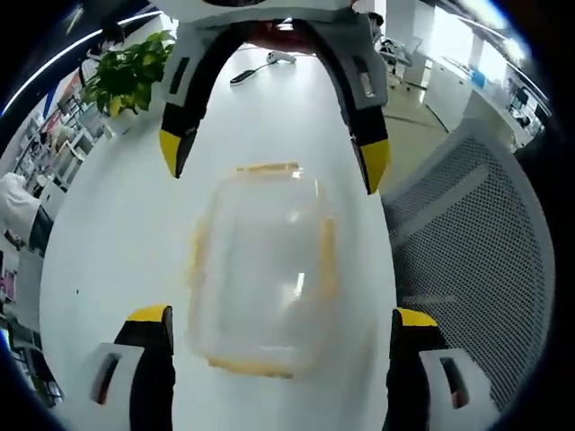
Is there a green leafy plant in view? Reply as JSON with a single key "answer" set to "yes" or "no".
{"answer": "yes"}
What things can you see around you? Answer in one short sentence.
I can see a clear plastic item with tan edges on a white table, a green plant, a grey mesh chair back and an office area behind.
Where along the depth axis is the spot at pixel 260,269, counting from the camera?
8.2in
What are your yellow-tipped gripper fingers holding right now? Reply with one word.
Nothing
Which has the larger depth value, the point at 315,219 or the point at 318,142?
the point at 318,142
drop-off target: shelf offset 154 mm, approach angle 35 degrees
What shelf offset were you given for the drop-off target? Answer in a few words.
154 mm
